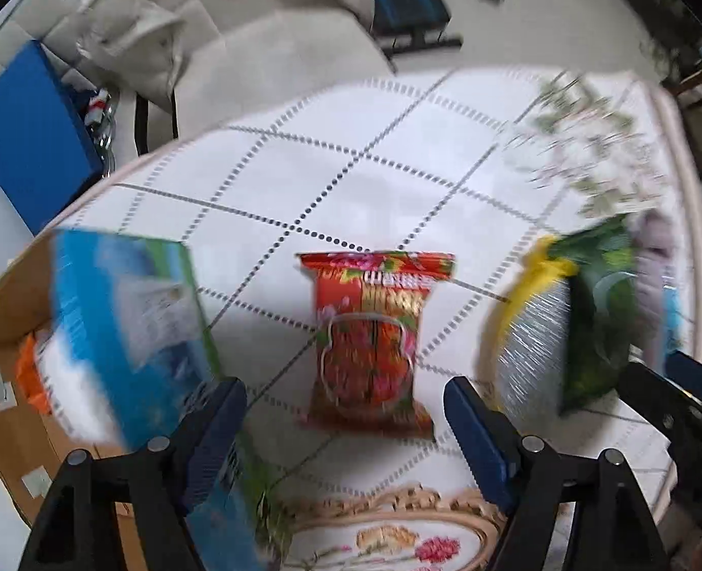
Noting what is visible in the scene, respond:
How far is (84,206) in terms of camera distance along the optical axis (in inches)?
7.49

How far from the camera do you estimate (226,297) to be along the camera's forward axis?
0.185 metres

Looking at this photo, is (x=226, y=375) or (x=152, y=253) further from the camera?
(x=226, y=375)

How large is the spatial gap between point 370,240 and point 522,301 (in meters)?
0.096

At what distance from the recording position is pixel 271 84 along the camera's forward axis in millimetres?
470

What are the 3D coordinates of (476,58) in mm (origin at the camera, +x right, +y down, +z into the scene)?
(439, -789, 814)

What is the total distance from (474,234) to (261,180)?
5.17 inches

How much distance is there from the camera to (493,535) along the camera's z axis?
0.611 feet

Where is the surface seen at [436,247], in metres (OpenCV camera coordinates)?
(0.049, -0.022, 0.175)

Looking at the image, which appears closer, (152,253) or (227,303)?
(152,253)

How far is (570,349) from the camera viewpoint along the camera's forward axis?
16.1cm

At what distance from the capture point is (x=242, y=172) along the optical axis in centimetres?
17.8

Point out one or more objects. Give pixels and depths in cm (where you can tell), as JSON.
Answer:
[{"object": "orange packet", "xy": [31, 375]}, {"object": "cardboard box", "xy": [0, 393]}, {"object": "red snack packet", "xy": [372, 342], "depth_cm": 15.5}]

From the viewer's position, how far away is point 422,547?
19.1 centimetres

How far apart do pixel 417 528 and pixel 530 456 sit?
18.9 cm

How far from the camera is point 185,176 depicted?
181 millimetres

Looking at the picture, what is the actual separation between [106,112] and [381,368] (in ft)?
2.614

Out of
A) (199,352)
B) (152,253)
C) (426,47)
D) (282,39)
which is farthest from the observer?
(426,47)
